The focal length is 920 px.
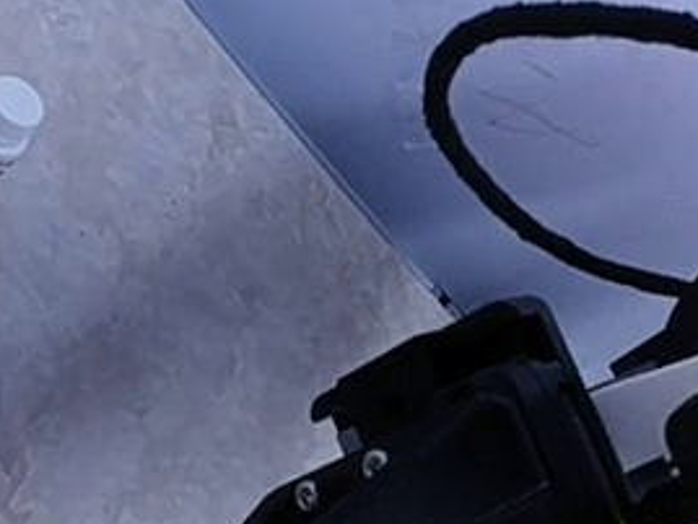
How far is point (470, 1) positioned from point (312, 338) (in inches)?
11.53

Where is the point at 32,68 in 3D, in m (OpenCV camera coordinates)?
(-0.183, -0.107, 0.497)

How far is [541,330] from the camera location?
180 mm

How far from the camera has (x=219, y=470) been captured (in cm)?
44.2

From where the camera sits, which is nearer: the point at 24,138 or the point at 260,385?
the point at 24,138

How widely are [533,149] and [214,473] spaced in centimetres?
38.7

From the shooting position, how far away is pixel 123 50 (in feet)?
1.88

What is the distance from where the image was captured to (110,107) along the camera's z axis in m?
0.53

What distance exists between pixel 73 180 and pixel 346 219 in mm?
230

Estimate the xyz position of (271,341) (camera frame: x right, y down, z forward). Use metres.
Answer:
(-0.045, 0.045, 0.523)

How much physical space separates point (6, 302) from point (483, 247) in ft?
1.44

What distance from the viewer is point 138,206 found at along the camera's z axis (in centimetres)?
50.5

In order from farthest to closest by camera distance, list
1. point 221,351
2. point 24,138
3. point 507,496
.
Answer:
point 221,351 > point 24,138 > point 507,496

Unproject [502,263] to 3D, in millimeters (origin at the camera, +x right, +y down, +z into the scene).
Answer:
(126, 2, 750)

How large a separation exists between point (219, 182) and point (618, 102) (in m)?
0.31

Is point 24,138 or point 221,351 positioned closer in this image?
point 24,138

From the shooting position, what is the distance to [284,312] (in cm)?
54.8

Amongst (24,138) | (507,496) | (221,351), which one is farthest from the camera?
(221,351)

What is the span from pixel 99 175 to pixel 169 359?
11.3cm

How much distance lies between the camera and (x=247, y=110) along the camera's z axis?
63.9 cm

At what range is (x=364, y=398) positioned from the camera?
19.6 cm

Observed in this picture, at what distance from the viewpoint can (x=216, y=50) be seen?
2.149 ft
